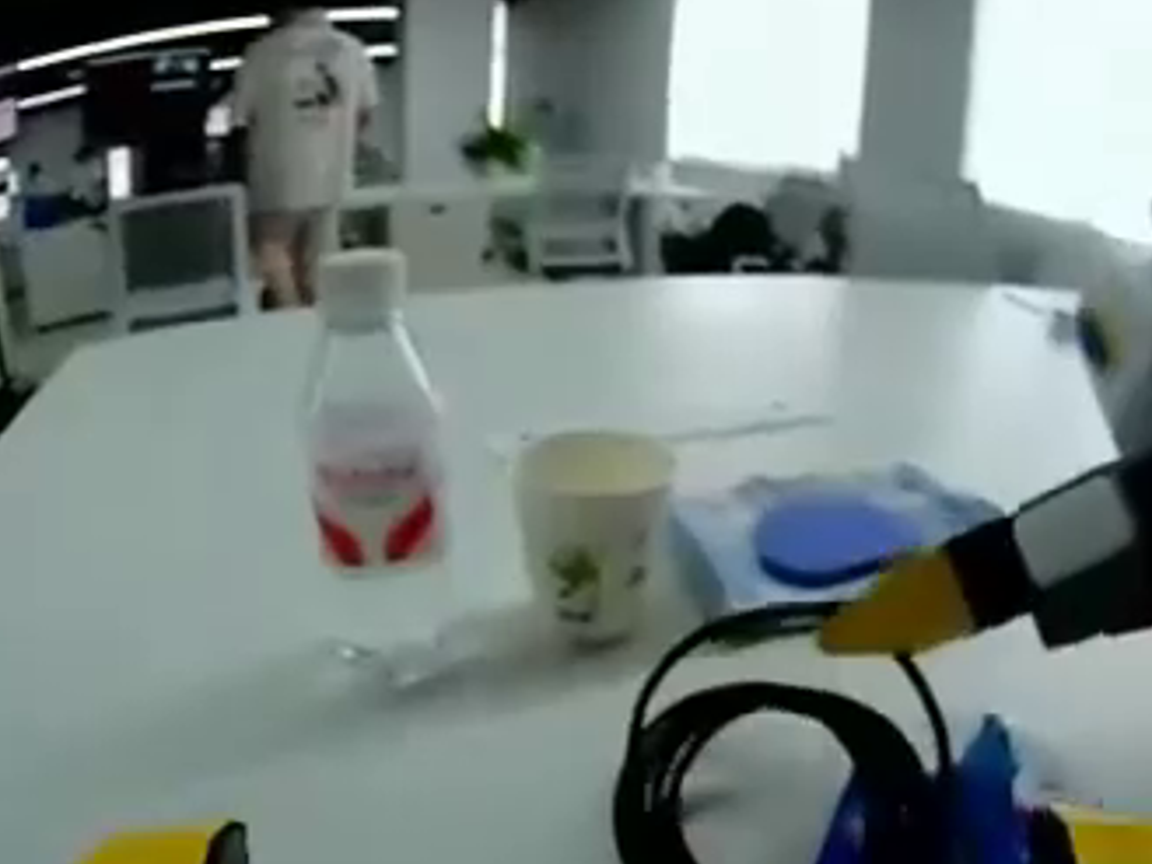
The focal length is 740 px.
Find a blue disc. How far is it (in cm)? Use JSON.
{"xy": [817, 540], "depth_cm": 40.8}
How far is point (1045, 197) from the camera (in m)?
2.213
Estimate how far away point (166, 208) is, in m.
1.780
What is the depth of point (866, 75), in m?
2.741
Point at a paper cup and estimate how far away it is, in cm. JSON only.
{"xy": [600, 515], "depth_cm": 30.1}
